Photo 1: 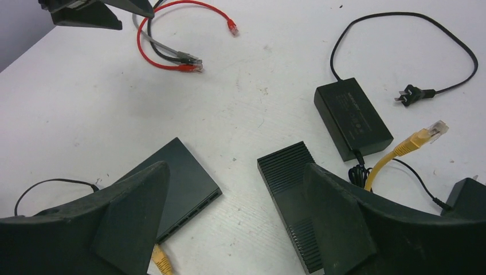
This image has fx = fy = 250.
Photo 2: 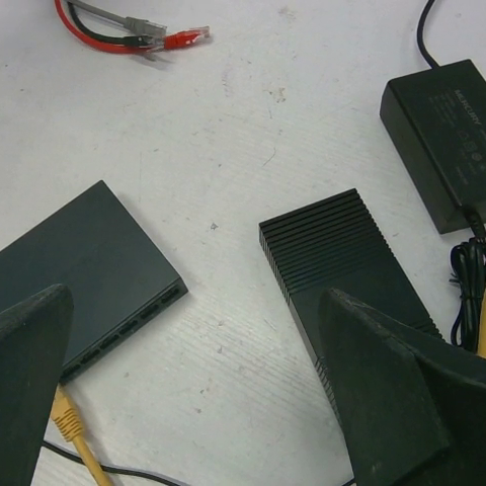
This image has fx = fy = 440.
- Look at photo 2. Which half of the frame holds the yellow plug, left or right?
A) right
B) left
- B
